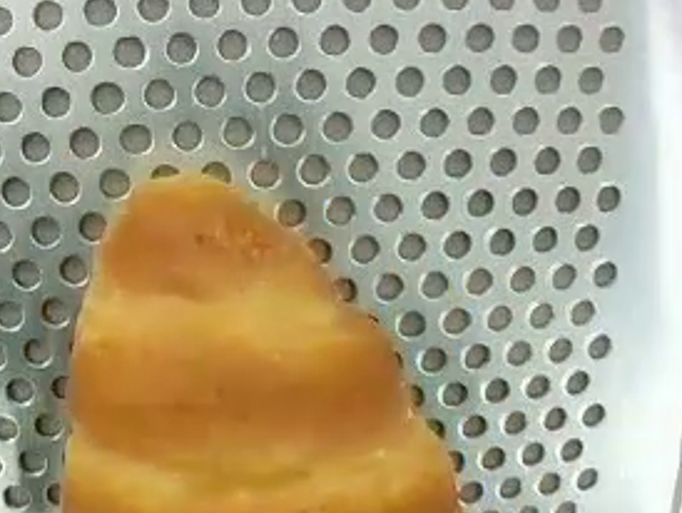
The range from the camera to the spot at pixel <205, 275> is 5 inches.
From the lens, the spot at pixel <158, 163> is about 6 inches away.
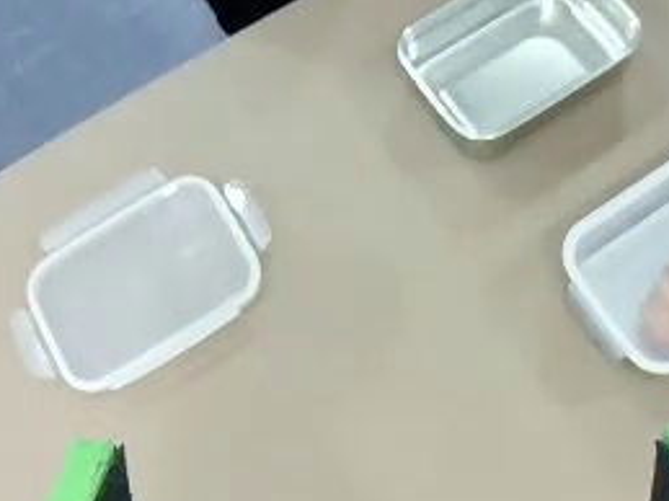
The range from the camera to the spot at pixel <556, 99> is 28 inches.
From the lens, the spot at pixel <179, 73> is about 33 inches away.
